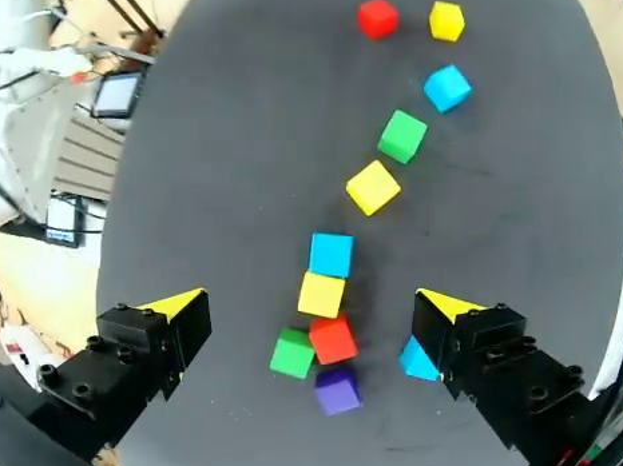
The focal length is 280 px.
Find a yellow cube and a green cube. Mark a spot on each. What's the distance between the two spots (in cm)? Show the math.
Yellow cube: at (373, 187), depth ≈ 21.1 cm
Green cube: at (403, 134), depth ≈ 21.7 cm
Offset in the image plane ≈ 5.1 cm
Depth offset = 21.7 - 21.1 = 0.6 cm
Straight-line distance = sqrt(offset in the image plane^2 + depth offset^2) = sqrt(5.1^2 + 0.6^2) = 5.1 cm
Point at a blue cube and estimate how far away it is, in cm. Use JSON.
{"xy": [448, 87], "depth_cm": 22.2}
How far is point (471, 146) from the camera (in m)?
0.24
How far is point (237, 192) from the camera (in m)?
0.25
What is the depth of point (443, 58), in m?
0.26
